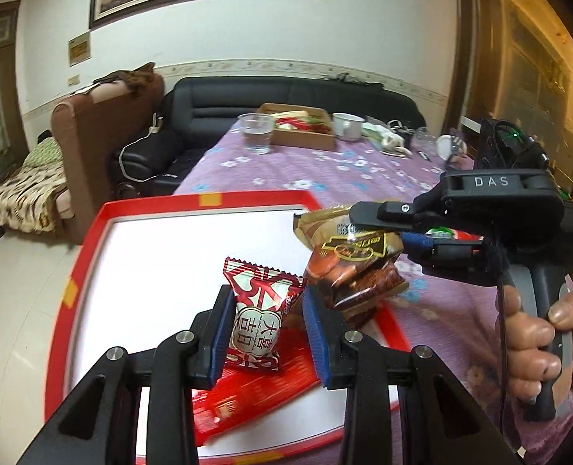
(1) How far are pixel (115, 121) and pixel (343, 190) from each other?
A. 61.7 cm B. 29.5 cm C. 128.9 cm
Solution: C.
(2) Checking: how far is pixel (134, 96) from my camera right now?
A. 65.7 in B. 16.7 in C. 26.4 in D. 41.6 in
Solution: D.
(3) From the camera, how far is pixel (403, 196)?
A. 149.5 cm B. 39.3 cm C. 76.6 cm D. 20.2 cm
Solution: B.
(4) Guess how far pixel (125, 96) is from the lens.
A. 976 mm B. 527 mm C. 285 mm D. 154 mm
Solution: A.
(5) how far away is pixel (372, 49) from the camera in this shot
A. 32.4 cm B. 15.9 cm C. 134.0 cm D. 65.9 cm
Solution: C.
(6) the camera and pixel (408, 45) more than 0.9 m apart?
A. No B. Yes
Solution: B.
